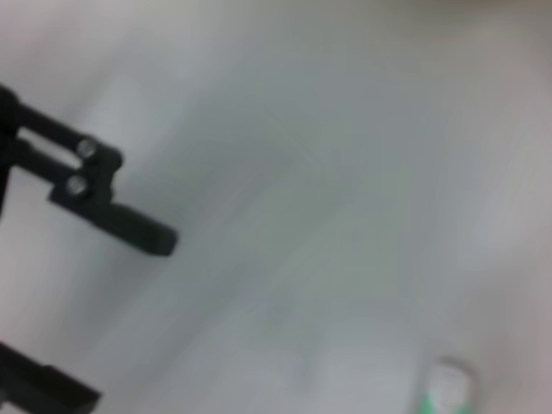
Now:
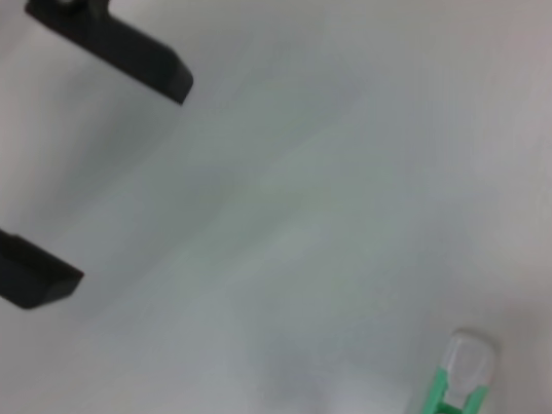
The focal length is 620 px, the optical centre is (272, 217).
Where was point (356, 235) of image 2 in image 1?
[348, 289]
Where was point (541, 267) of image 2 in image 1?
[502, 302]
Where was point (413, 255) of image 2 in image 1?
[397, 301]
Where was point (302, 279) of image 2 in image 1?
[309, 330]
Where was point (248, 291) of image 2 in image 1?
[266, 344]
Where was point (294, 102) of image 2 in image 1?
[288, 184]
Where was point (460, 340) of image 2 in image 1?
[441, 370]
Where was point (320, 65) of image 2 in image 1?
[305, 152]
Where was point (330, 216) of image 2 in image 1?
[326, 275]
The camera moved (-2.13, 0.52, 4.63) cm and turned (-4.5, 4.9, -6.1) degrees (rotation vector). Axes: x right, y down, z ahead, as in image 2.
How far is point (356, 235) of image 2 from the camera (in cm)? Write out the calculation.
Match in image 1: (348, 289)
Lens distortion: small
With the camera's turn undone = (348, 289) rotated by (4.5, -4.9, 6.1) degrees = (289, 245)
Shift in x = 289 - 356 = -67 px
Pixels from centre = 289 - 272 = 17 px
Depth = (focal length · move right - pixels from centre · move ahead) / shift = (620 · (-2.13) - 17 · 4.63) / (-67) = (-1320.6 - 78.71) / (-67) = -1399.31 / (-67) = 20.9 cm
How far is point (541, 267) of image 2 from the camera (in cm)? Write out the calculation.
Match in image 1: (502, 302)
Lens distortion: small
With the camera's turn undone = (502, 302) rotated by (4.5, -4.9, 6.1) degrees = (434, 272)
Shift in x = 434 - 541 = -107 px
Pixels from centre = 434 - 272 = 162 px
Depth = (focal length · move right - pixels from centre · move ahead) / shift = (620 · (-2.13) - 162 · 4.63) / (-107) = (-1320.6 - 750.06) / (-107) = -2070.66 / (-107) = 19.4 cm
